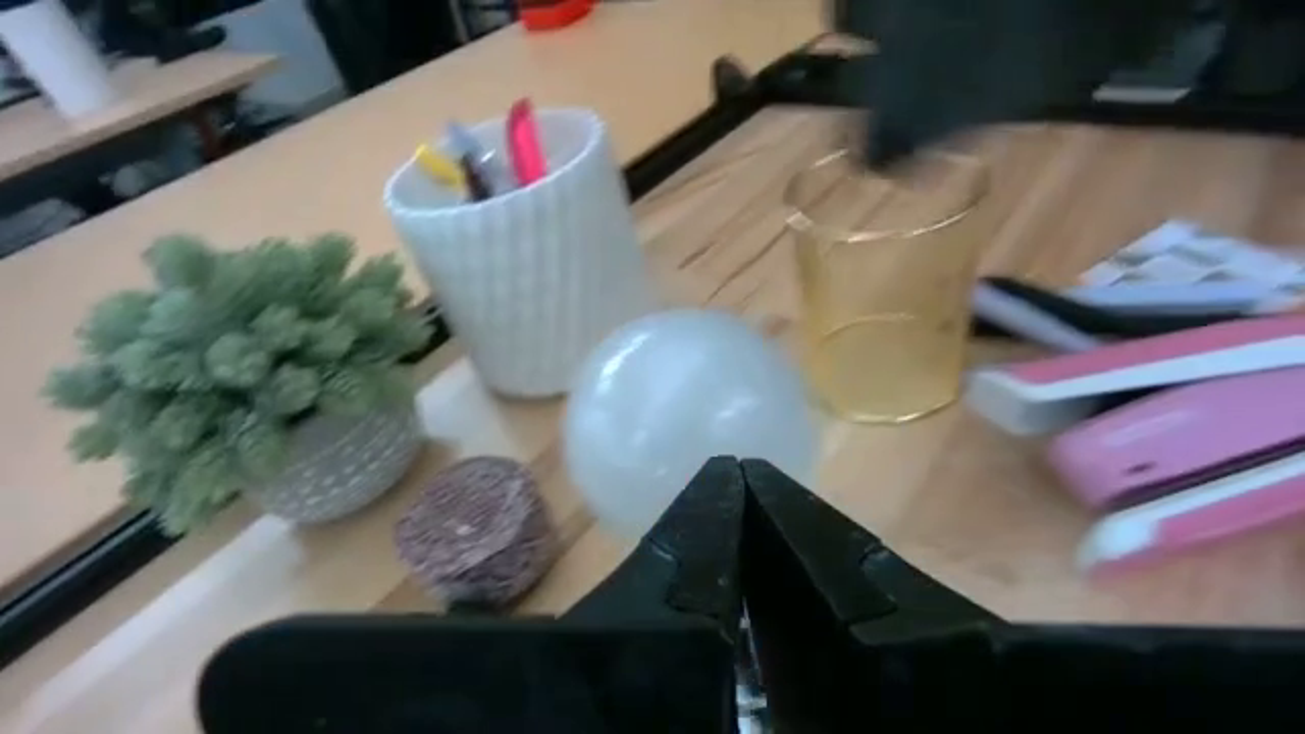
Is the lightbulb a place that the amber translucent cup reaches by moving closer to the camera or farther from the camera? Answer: Closer
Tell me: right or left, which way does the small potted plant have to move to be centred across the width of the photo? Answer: Right
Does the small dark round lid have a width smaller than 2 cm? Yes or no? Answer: No
